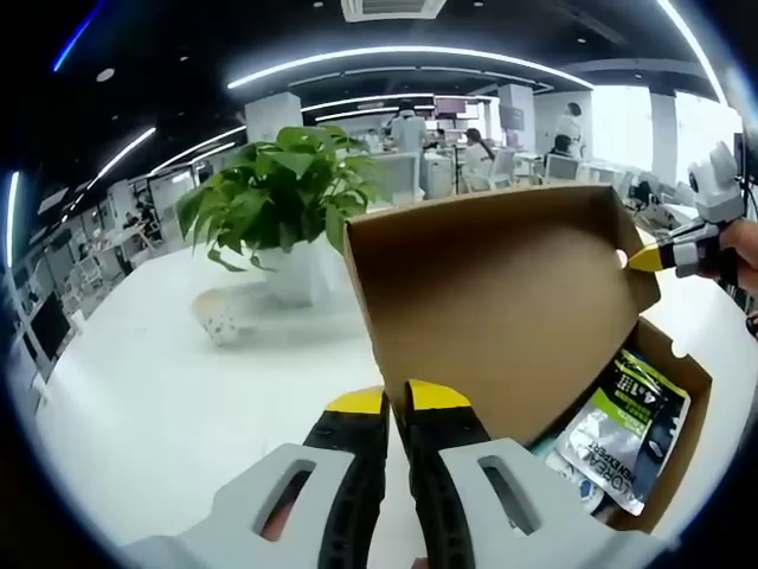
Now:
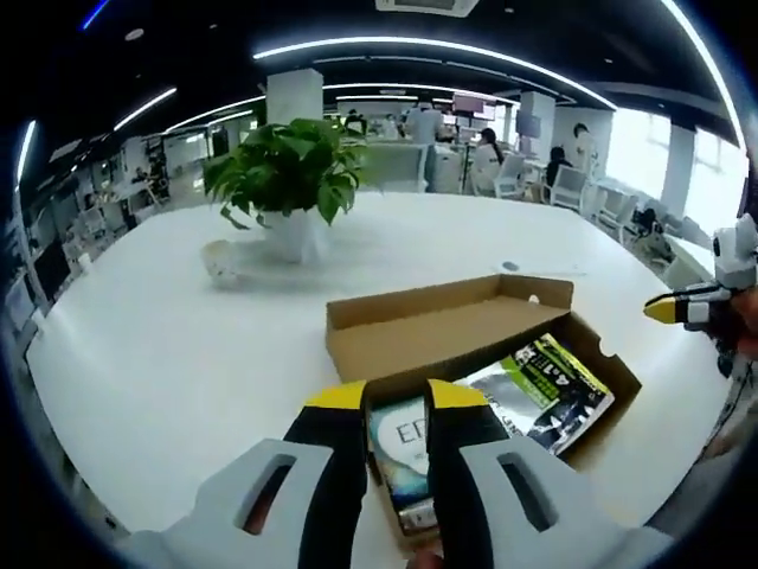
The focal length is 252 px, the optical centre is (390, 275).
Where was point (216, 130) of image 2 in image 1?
[200, 167]
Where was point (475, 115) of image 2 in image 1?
[458, 116]
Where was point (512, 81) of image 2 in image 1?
[487, 77]
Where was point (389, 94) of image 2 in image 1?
[367, 108]
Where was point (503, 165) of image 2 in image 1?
[495, 162]
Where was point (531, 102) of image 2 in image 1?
[509, 95]
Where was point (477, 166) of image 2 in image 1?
[469, 167]
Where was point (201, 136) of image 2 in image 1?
[187, 175]
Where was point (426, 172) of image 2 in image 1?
[421, 180]
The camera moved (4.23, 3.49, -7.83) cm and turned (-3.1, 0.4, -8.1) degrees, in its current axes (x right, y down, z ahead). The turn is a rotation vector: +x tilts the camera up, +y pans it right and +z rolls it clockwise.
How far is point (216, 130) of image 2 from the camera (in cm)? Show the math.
In image 1: (200, 167)
Lens distortion: too large to triangulate
Depth by eye ≈ 400.1 cm
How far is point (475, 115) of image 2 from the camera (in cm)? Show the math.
In image 1: (458, 116)
Lens distortion: too large to triangulate
Depth by eye ≈ 279.7 cm
